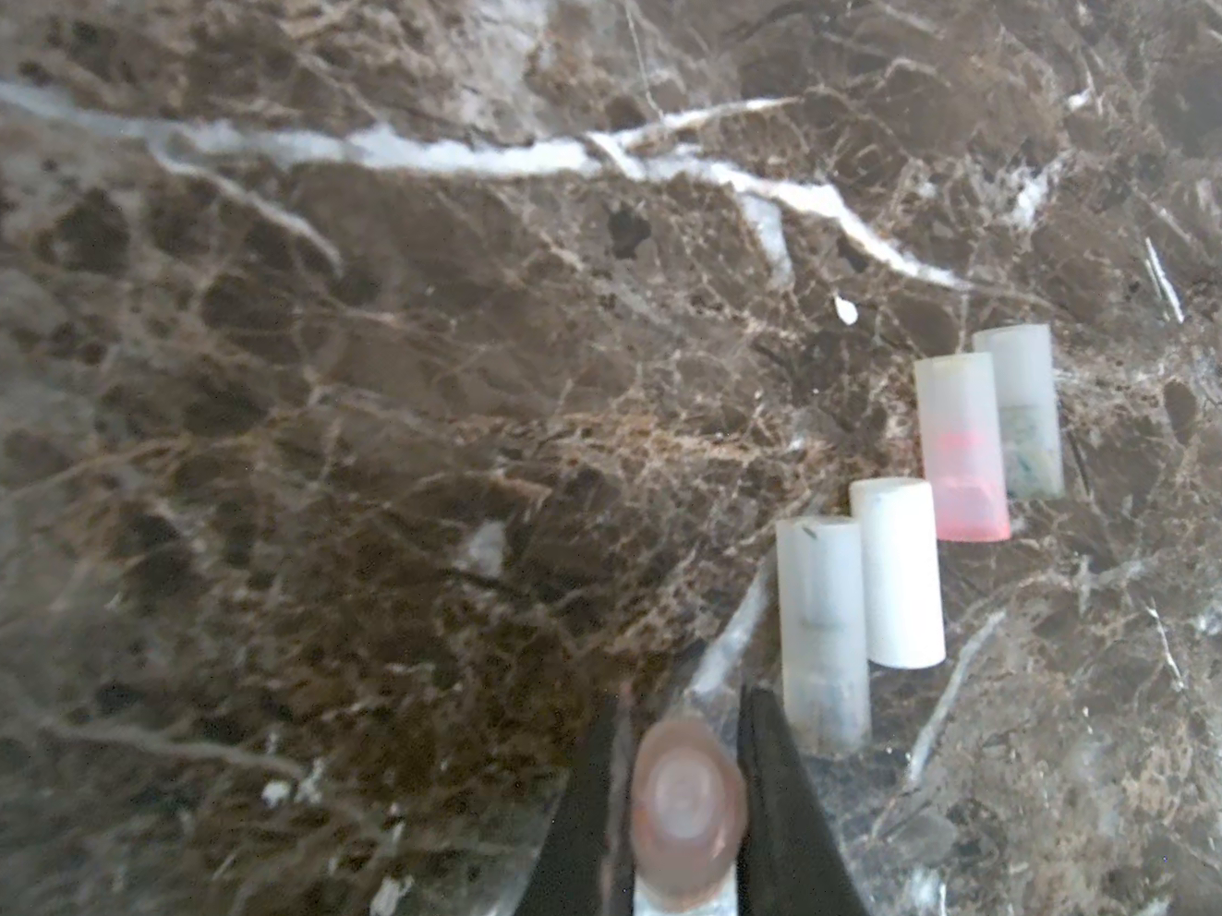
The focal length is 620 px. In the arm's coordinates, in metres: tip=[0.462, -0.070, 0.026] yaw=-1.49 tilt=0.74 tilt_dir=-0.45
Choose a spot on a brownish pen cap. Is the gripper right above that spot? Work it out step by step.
Brownish pen cap: pixel (689, 809)
Spot straight below the gripper: (655, 701)
Offset right in the image ≈ -0.008 m (measured in the arm's xy plane; from this camera angle, the point appears right of the landing spot)
Offset up in the image ≈ -0.001 m
Image right, in the arm's axes = (cos(yaw), sin(yaw)) = (cos(-1.49), sin(-1.49)) = (0.081, -0.997)
Image up, in the arm's axes = (-sin(yaw), cos(yaw)) = (0.997, 0.081)
Move = offset right × image right + offset up × image up = -0.008 × (0.081, -0.997) + (-0.001) × (0.997, 0.081) = (-0.002, 0.008) m
Target = tip + move = (0.462, -0.070) + (-0.002, 0.008) = (0.460, -0.062) m
Length of the move = √((-0.002)² + 0.008²) = 0.008 m
Lined up (within 0.02 m)? 0.008 < 0.02, so yes
